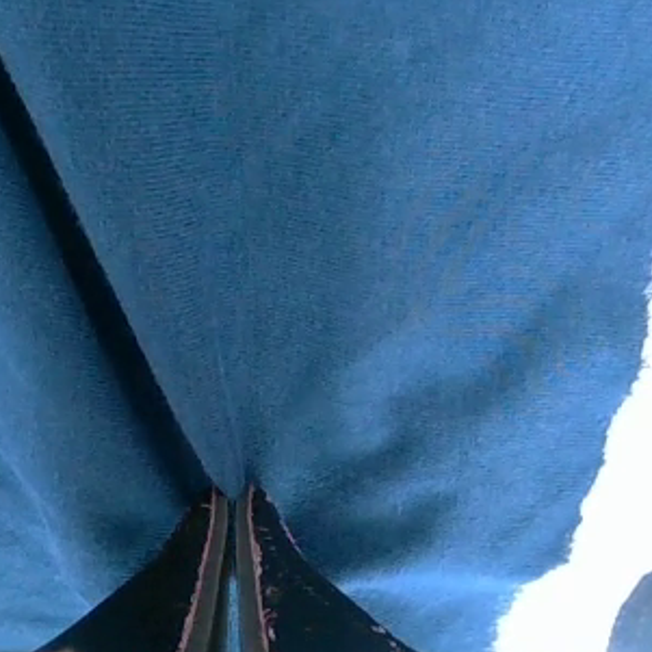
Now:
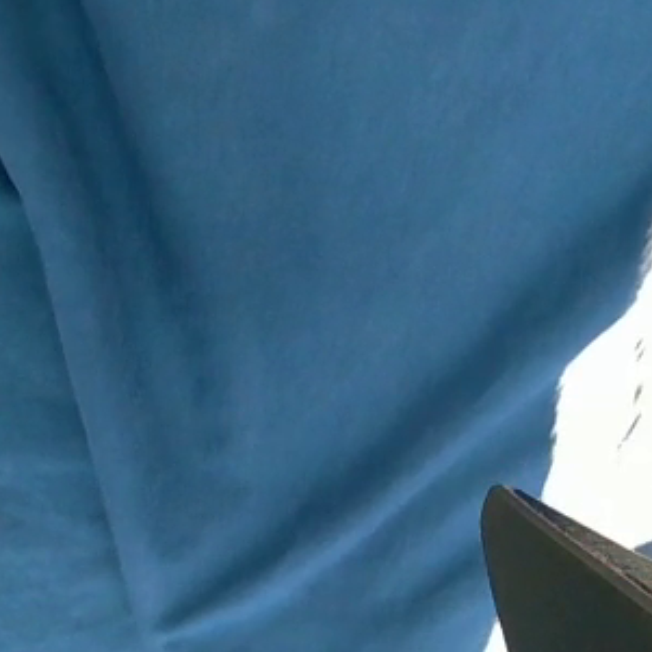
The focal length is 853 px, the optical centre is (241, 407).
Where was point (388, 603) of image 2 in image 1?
out of view
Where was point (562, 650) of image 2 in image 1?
on the gripper
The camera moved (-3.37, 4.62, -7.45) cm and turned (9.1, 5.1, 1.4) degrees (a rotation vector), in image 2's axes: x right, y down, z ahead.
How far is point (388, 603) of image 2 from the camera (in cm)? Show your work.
Match in image 1: out of view, so can't triangulate
Depth ≈ 23.7 cm
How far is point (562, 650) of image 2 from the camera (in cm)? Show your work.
Match in image 1: it moves with the camera, so can't triangulate
Depth ≈ 11.5 cm
